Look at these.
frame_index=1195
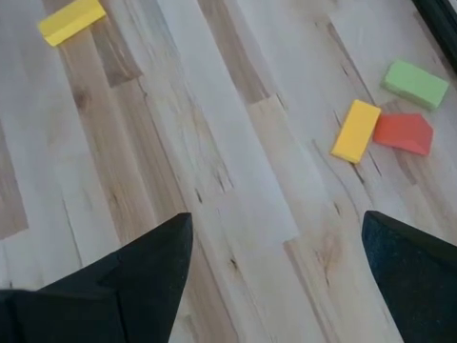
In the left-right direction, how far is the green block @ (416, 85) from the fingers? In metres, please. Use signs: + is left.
-0.163
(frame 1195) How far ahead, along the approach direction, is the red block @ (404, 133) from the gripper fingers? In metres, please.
0.207
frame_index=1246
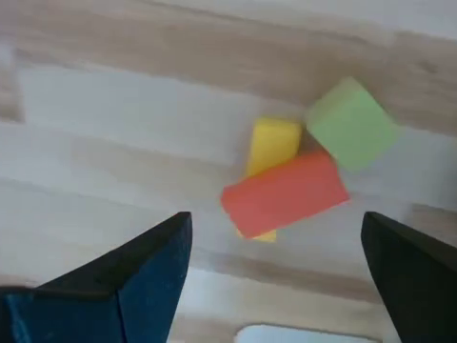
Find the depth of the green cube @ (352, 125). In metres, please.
0.142
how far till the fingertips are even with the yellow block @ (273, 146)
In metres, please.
0.064
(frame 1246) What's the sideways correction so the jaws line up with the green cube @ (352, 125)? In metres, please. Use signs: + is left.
-0.037
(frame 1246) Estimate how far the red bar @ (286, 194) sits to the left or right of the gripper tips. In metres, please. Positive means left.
-0.008
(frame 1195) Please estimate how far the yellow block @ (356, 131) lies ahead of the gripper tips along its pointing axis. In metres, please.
0.214
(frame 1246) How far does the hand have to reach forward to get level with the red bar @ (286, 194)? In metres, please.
0.050
